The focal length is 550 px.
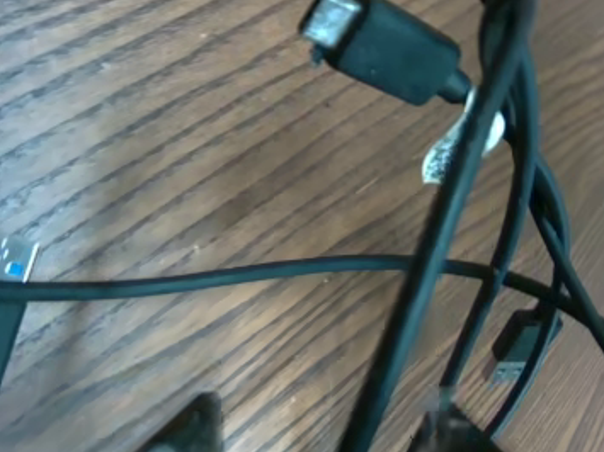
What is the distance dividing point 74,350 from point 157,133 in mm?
58

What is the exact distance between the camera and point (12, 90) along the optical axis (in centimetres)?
12.8

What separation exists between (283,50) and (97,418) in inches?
4.60

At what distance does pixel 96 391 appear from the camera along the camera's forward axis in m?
0.135

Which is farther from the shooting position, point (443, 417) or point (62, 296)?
point (62, 296)

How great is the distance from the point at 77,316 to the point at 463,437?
0.315 feet

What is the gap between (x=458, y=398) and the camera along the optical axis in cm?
21.6

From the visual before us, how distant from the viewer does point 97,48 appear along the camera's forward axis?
0.140 meters

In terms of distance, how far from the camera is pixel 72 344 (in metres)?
0.133

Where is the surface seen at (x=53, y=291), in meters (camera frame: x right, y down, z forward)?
(-0.057, 0.015, 0.130)

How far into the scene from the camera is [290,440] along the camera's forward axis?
6.59 inches

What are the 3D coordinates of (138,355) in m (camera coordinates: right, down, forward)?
(-0.041, 0.033, 0.142)

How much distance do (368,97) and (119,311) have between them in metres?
0.110

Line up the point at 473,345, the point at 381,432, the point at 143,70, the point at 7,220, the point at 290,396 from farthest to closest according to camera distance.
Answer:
the point at 473,345
the point at 381,432
the point at 290,396
the point at 143,70
the point at 7,220

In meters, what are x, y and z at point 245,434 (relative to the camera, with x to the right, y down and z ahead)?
(-0.016, 0.060, 0.159)

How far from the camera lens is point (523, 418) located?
0.796ft

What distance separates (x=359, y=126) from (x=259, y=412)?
3.90 inches

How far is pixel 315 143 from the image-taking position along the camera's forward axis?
7.04 inches

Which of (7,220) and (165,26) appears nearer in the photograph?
(7,220)

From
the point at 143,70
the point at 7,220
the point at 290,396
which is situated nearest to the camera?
the point at 7,220

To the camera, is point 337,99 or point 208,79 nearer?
point 208,79

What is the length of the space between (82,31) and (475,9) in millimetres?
168

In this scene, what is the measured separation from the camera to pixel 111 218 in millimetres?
140
